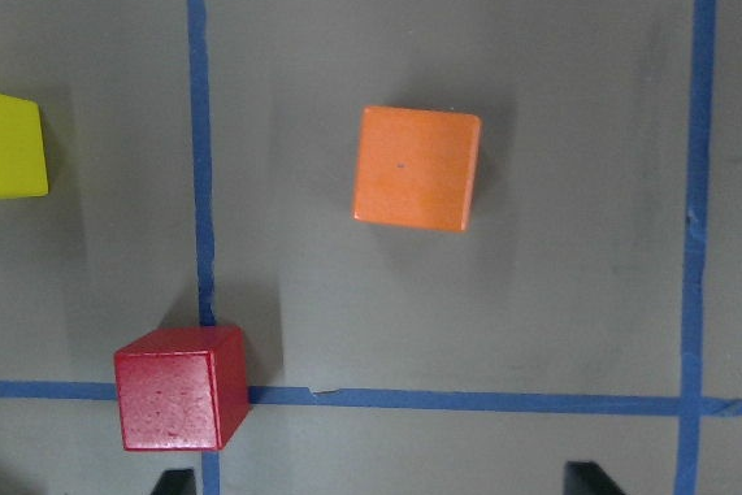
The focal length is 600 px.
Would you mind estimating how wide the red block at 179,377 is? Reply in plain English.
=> Maybe 2.5 inches.
